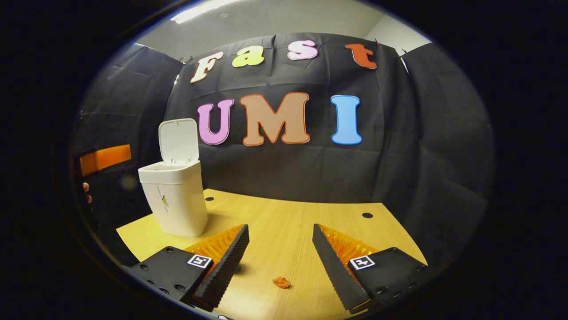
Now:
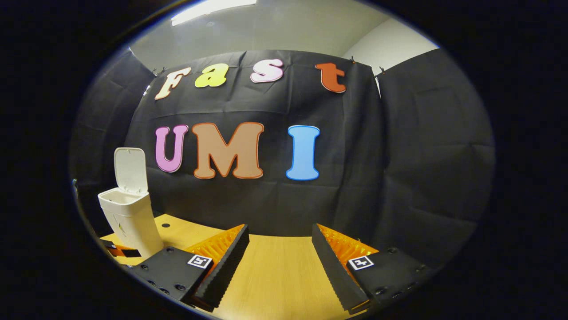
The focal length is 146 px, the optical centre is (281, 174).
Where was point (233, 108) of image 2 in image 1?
[277, 81]
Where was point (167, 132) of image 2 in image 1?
[210, 108]
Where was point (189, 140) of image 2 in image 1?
[235, 112]
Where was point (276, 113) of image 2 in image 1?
[318, 84]
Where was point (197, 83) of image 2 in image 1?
[234, 64]
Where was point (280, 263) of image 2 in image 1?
[328, 224]
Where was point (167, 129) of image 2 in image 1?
[210, 105]
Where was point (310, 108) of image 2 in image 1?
[349, 81]
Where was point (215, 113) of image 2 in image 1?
[260, 86]
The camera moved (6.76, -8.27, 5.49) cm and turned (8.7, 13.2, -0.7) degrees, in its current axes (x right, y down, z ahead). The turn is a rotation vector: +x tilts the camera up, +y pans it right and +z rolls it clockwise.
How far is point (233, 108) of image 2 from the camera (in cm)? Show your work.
In image 1: (277, 81)
Lens distortion: too large to triangulate
Estimated depth: about 61.9 cm
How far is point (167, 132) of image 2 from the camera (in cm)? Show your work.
In image 1: (210, 108)
Lens distortion: too large to triangulate
Estimated depth: about 61.2 cm
